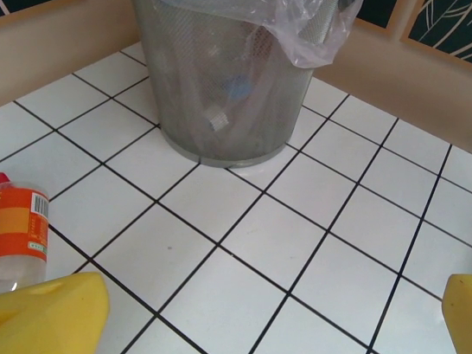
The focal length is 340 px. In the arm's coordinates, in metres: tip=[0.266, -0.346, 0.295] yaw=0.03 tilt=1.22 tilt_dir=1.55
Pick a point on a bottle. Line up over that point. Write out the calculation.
Bottle: at (22, 204)
Going straight down, the gripper lands: below the picture
Offset right in the picture ≈ -0.227 m
Offset up in the picture ≈ 0.167 m
Picture right, in the arm's axes = (cos(yaw), sin(yaw)) = (cos(0.03), sin(0.03)) = (1.000, 0.030)
Picture up, in the arm's axes = (-sin(yaw), cos(yaw)) = (-0.030, 1.000)
Move = offset right * picture right + offset up * picture up = -0.227 * (1.000, 0.030) + 0.167 * (-0.030, 1.000) = (-0.232, 0.160) m
Target = tip + move = (0.266, -0.346) + (-0.232, 0.160) = (0.034, -0.186) m
Distance to move = sqrt((-0.232)^2 + 0.160^2) = 0.282 m
Lined up before the move (within 0.02 m)? 0.282 >= 0.02, so no
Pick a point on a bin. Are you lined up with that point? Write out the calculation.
Bin: at (231, 77)
Going straight down, the gripper lands: below the picture
Offset right in the picture ≈ -0.029 m
Offset up in the picture ≈ 0.277 m
Picture right, in the arm's axes = (cos(yaw), sin(yaw)) = (cos(0.03), sin(0.03)) = (1.000, 0.030)
Picture up, in the arm's axes = (-sin(yaw), cos(yaw)) = (-0.030, 1.000)
Move = offset right * picture right + offset up * picture up = -0.029 * (1.000, 0.030) + 0.277 * (-0.030, 1.000) = (-0.037, 0.276) m
Target = tip + move = (0.266, -0.346) + (-0.037, 0.276) = (0.229, -0.070) m
Distance to move = sqrt((-0.037)^2 + 0.276^2) = 0.278 m
Lined up (within 0.02 m)? 0.278 >= 0.02, so no
